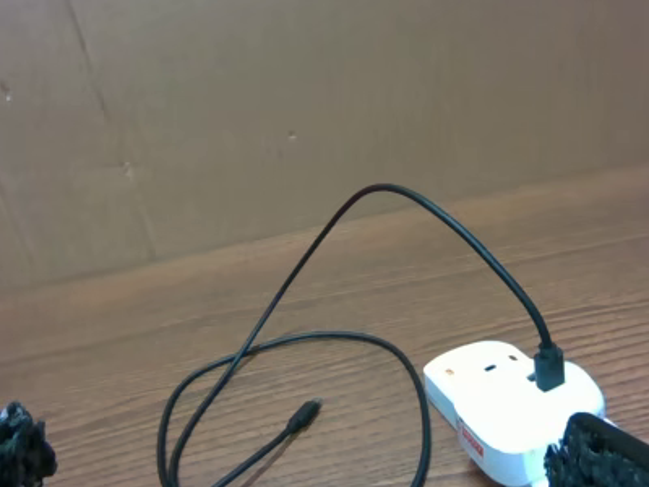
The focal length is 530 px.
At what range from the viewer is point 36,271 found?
0.637 metres

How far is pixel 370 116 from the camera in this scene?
1.943ft

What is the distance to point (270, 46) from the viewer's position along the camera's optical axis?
556 mm

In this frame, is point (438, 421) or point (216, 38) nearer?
point (438, 421)

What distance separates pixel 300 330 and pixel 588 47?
440 mm

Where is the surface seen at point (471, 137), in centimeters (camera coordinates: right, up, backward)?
(16.8, 12.2, -61.0)

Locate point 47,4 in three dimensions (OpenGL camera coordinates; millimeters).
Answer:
(-282, 244, -524)

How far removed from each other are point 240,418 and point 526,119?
458 millimetres

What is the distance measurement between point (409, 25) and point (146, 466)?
48.1 cm

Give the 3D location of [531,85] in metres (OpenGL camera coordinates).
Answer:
(0.229, 0.176, -0.591)

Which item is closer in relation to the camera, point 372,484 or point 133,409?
point 372,484

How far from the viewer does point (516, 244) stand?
51.1 centimetres

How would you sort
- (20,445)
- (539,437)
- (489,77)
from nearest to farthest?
(20,445)
(539,437)
(489,77)

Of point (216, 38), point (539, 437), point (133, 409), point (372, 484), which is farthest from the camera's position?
point (216, 38)

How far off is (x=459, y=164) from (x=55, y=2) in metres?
0.468

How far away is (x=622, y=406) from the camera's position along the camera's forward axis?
1.034 feet

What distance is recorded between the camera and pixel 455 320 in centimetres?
42.1

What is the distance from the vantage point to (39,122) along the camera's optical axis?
22.39 inches

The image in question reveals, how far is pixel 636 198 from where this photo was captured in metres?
0.546

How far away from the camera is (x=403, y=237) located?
22.34 inches

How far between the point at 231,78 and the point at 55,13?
0.616 ft

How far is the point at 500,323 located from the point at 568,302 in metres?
0.058

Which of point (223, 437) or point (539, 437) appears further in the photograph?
point (223, 437)
